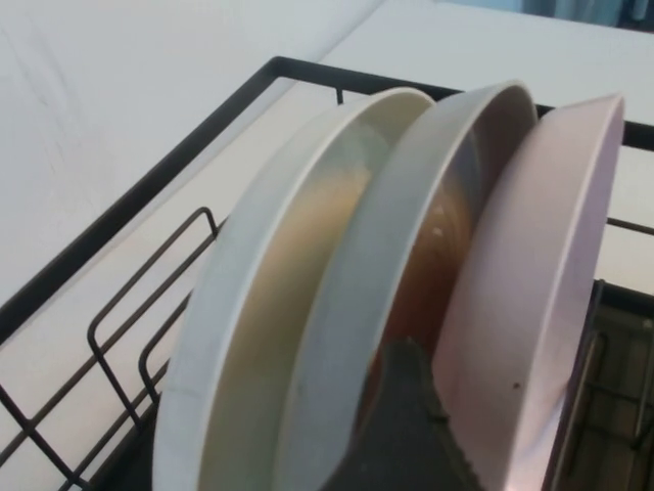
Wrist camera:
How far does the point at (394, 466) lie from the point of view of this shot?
76 mm.
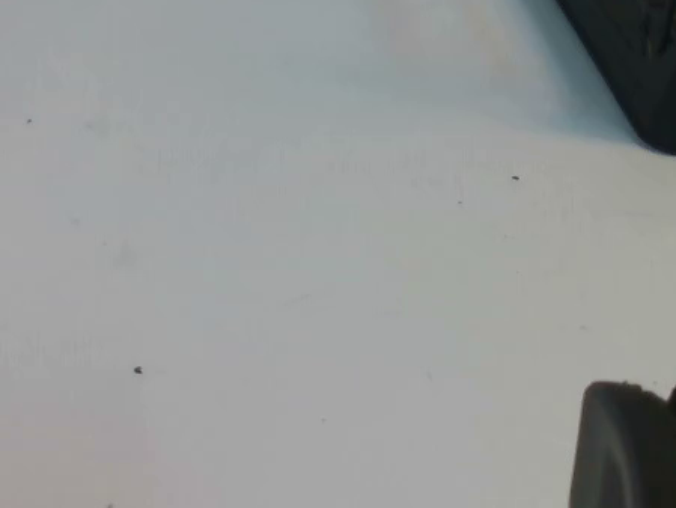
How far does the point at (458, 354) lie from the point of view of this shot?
307 mm.
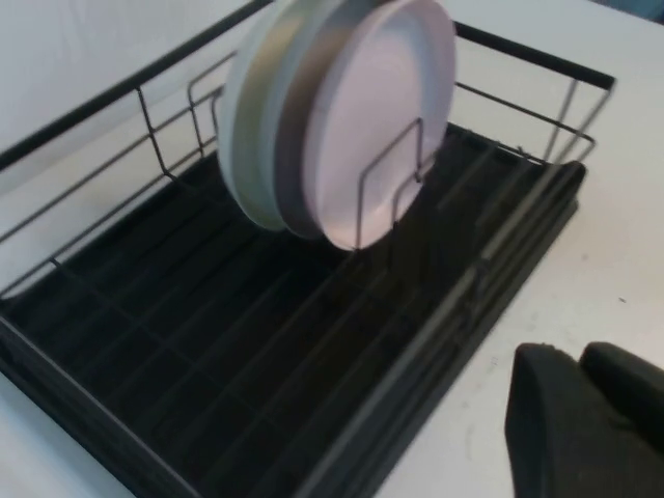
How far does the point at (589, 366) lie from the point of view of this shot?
108 mm.
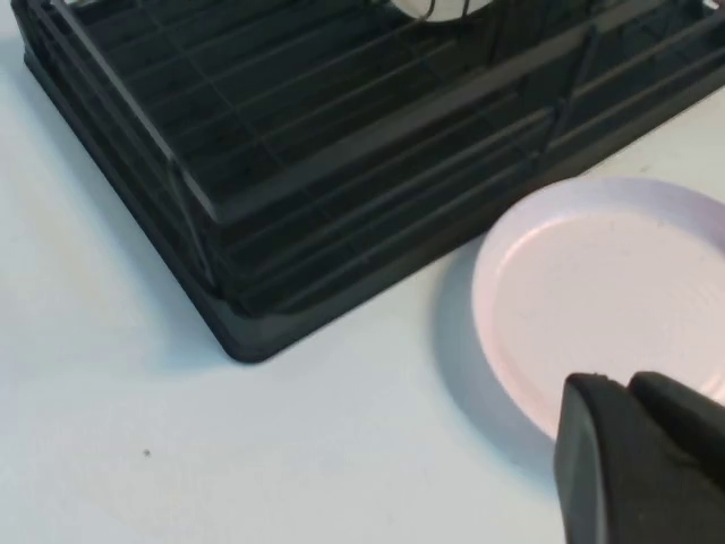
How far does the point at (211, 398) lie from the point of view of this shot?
382 mm.
